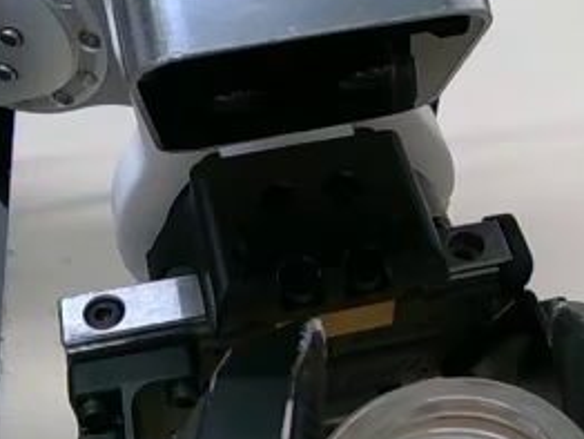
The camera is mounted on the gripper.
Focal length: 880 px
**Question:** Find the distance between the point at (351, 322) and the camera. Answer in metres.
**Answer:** Approx. 0.128 m.

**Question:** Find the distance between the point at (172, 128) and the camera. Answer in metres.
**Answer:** Approx. 0.109 m.

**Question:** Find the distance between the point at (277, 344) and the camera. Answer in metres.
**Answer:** Approx. 0.088 m.

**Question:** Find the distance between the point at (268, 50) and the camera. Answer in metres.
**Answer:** Approx. 0.092 m.

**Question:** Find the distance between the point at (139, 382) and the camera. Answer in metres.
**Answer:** Approx. 0.126 m.

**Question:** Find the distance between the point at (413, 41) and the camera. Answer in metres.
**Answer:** Approx. 0.099 m.

